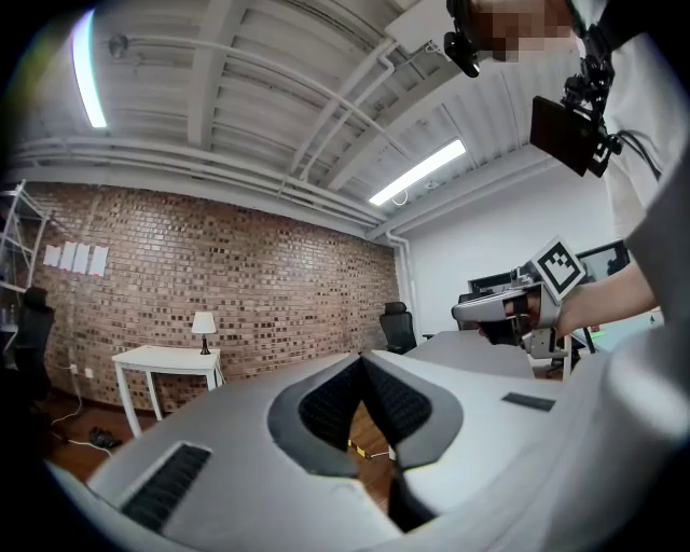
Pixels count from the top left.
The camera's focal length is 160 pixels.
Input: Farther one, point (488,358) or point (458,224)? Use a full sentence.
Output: Of point (488,358) and point (458,224), the more distant from the viewpoint is point (458,224).
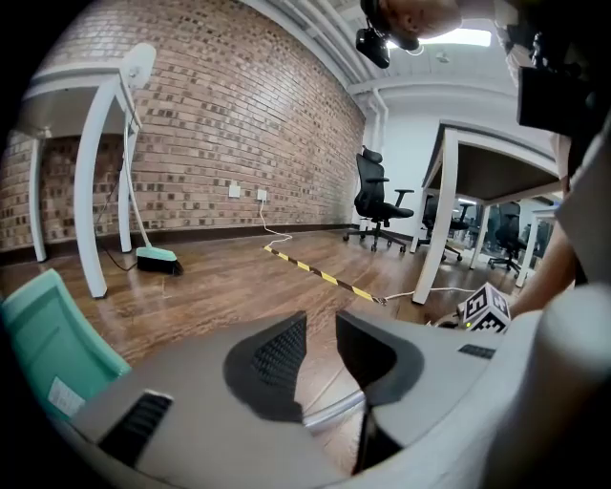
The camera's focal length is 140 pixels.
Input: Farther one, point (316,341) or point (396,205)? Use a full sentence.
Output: Of point (316,341) and point (396,205), the more distant from the viewpoint is point (396,205).
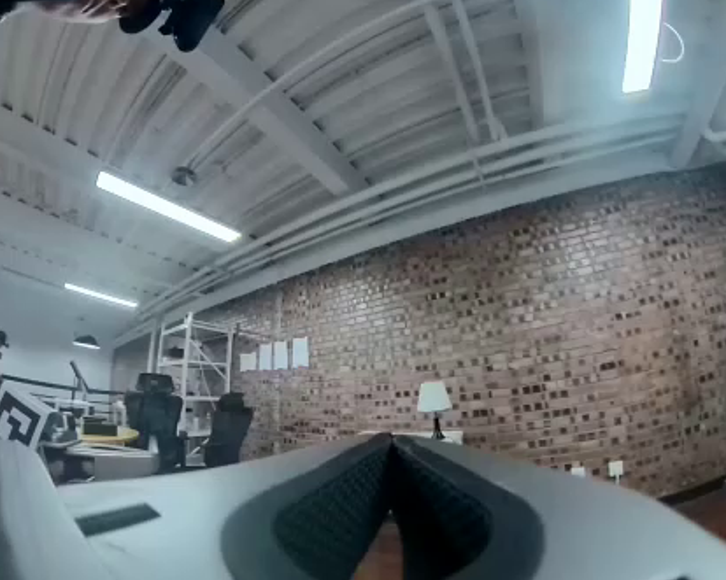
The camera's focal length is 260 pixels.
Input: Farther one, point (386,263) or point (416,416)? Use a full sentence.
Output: Of point (386,263) and point (416,416), the more distant from the viewpoint is point (386,263).
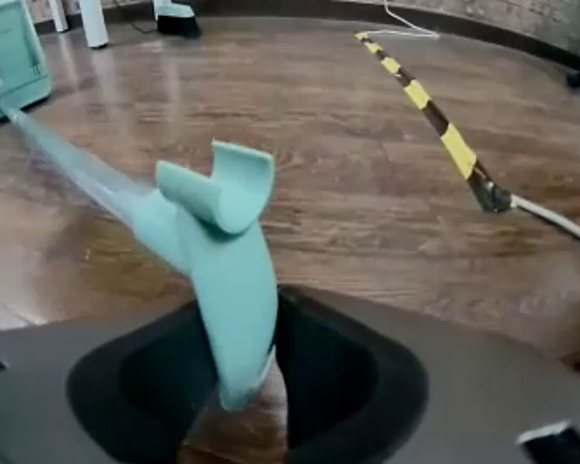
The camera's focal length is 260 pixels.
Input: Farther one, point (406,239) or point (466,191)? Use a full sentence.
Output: Of point (406,239) and point (466,191), the more distant from the viewpoint is point (466,191).
